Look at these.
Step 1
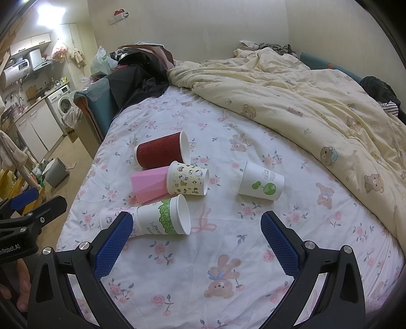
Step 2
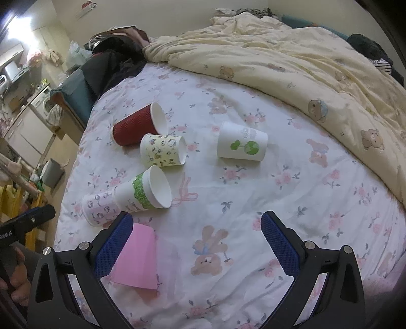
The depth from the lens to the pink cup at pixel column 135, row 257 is 6.9 inches.
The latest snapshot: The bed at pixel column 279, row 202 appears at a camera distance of 8.7 inches.
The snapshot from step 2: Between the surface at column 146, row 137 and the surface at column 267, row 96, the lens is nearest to the surface at column 146, row 137.
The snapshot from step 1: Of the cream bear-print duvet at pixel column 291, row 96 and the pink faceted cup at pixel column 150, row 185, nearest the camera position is the pink faceted cup.
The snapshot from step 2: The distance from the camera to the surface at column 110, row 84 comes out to 25.4 inches.
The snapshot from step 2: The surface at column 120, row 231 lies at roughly 3.6 inches from the camera.
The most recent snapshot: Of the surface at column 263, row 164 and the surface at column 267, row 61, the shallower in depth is the surface at column 263, row 164.
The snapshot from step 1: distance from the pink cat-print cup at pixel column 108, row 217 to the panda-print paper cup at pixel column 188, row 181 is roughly 6.3 inches
